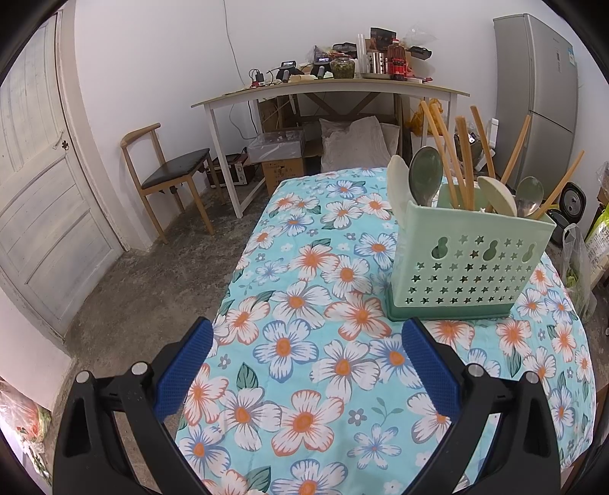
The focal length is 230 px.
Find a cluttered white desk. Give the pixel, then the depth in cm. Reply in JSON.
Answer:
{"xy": [327, 84], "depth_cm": 73.0}

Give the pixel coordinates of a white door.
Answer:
(42, 190)

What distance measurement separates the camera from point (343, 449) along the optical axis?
0.155m

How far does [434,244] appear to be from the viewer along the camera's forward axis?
0.596 ft

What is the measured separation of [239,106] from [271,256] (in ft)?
6.362

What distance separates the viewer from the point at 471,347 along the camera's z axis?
0.658 ft

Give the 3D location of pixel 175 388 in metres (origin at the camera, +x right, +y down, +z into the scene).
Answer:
(-0.046, 0.047, 0.066)

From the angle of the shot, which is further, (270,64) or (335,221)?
(270,64)

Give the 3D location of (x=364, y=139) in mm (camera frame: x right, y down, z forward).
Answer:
(370, -730, 1297)

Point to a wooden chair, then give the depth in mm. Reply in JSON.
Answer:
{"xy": [168, 175], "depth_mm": 1025}

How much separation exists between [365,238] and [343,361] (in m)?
0.183

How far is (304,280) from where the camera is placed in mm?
292

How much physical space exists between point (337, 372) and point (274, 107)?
5.729 ft

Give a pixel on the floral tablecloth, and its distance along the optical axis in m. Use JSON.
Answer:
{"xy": [312, 343], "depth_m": 0.236}

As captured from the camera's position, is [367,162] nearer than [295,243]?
No

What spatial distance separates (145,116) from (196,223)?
81.7 centimetres

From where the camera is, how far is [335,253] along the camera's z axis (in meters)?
0.318

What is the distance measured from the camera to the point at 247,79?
5.790 feet

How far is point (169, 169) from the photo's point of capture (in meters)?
1.105

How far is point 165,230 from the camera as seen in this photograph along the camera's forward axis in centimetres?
138.6

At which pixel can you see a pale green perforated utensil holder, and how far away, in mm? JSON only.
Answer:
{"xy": [466, 269], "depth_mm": 191}

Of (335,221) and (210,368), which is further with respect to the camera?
(335,221)
